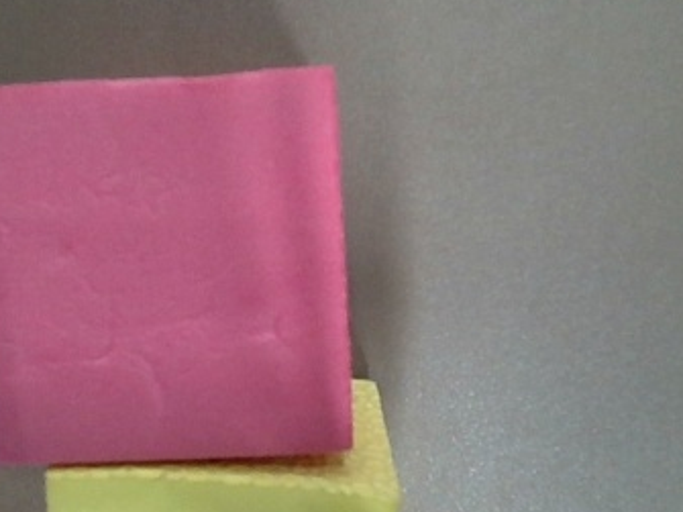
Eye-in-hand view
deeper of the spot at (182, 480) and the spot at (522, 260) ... The spot at (522, 260)
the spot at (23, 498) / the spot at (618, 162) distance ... 160 mm
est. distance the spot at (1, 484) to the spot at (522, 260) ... 135 mm
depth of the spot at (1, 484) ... 183 mm
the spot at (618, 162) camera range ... 182 mm
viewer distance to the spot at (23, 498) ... 184 mm
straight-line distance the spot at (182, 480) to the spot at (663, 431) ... 123 mm
